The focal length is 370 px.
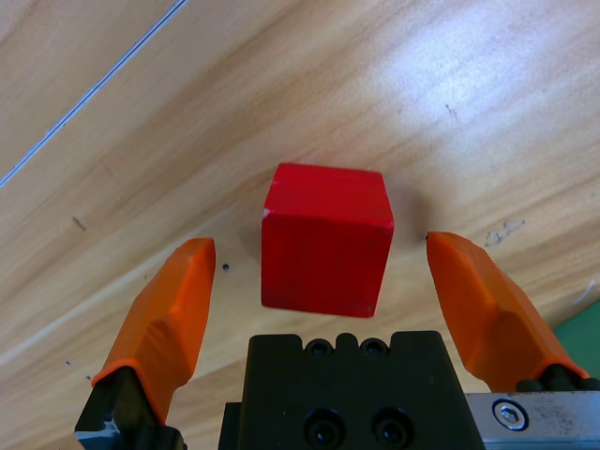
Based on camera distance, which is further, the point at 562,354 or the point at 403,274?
the point at 403,274

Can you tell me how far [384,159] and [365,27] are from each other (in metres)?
0.046

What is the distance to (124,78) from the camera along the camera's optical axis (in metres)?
0.132

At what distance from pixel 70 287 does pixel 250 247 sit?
0.337ft

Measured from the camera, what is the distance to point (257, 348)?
0.081 metres

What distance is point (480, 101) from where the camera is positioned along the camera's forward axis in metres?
0.126

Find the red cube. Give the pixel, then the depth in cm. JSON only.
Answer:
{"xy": [326, 240], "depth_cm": 11.4}

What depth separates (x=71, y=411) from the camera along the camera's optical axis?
0.254 meters

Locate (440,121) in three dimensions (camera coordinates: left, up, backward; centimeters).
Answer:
(-5.0, 3.8, -13.1)

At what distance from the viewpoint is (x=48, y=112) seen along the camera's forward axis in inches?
5.57

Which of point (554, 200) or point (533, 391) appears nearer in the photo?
point (533, 391)

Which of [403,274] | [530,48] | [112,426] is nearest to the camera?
[112,426]

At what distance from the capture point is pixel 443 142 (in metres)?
0.134

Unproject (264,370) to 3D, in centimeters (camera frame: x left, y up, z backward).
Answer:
(0.7, -2.9, -7.6)

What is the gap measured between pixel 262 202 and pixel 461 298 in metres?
0.084

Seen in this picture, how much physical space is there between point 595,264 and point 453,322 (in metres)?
0.083

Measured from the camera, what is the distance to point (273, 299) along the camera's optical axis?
12.8 centimetres

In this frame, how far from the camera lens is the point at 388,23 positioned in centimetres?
11.6

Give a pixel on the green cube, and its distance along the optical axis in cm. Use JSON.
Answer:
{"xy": [583, 330], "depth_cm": 16.4}
